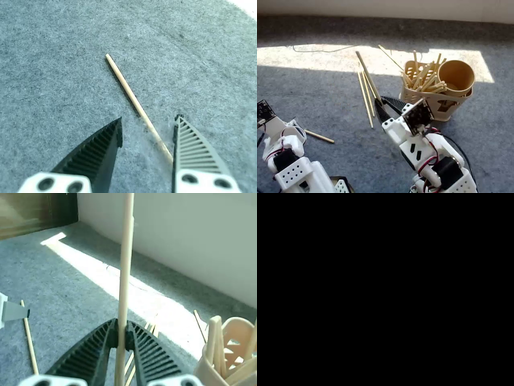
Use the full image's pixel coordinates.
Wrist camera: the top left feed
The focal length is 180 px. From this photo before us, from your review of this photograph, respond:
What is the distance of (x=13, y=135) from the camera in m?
0.18

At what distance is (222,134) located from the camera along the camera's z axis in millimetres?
175

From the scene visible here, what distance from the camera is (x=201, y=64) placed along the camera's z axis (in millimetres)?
198

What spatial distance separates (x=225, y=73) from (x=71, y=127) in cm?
16.9

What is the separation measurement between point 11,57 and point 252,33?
275 mm

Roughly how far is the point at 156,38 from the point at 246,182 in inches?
6.60

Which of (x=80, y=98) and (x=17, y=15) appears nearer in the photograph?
(x=80, y=98)

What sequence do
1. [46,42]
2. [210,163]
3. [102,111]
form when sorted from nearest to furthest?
[210,163] < [102,111] < [46,42]

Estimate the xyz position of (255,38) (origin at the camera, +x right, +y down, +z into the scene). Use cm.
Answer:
(14.4, -6.6, 20.6)

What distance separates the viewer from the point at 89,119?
0.18m

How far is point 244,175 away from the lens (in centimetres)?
16.4

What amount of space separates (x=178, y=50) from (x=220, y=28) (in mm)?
59

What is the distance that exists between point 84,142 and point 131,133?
78 millimetres

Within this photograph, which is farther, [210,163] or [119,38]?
[119,38]

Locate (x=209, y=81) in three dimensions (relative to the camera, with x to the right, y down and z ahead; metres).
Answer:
(0.085, -0.015, 0.191)

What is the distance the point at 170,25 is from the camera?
21.3cm

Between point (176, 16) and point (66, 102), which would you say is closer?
point (66, 102)

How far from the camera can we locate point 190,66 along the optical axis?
0.20 metres

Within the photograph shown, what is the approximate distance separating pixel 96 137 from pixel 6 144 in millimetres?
119

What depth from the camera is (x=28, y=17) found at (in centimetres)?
21.7

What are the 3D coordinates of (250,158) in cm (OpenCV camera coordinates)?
(11.3, 5.7, 16.8)

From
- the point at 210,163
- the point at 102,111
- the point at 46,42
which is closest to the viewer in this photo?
the point at 210,163

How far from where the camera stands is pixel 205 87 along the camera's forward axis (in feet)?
0.62
